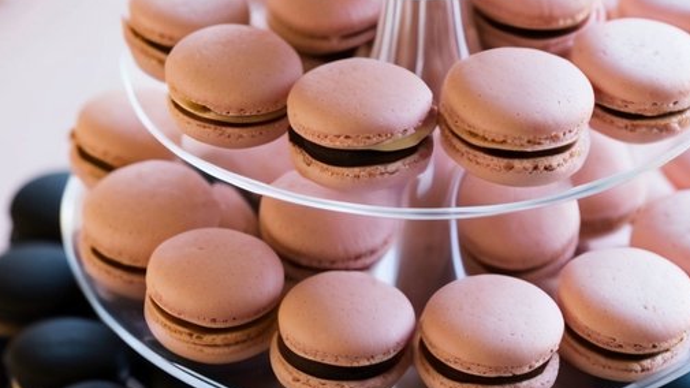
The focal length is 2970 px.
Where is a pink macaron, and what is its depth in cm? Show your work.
Pixel: (515, 116)
Endpoints: (440, 96), (588, 134)
Size in pixels = √((588 − 440)² + (134 − 96)²) = 153 px
True size ≈ 4.5 cm
Distance = focal length × true size ÷ size in pixels = 2970 × 4.5 ÷ 153 = 87.4 cm
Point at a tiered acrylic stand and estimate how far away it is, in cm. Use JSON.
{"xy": [421, 265], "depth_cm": 92.7}
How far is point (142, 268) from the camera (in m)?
0.909
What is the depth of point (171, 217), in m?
0.913
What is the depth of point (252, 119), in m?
0.879
